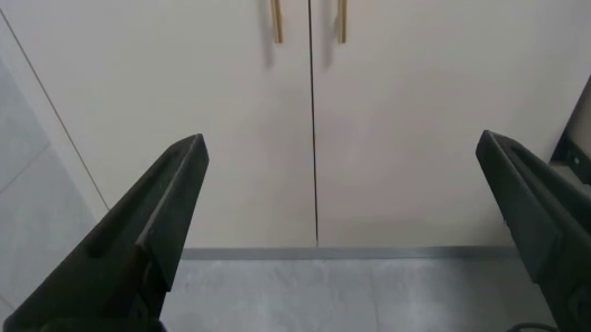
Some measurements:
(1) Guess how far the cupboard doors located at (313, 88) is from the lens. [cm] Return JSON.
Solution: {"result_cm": 54.6}
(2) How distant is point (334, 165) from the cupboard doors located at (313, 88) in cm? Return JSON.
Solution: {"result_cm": 15.8}
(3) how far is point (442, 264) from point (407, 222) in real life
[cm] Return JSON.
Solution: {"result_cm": 22.7}
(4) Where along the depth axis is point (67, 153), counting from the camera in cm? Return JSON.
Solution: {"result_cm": 65.4}
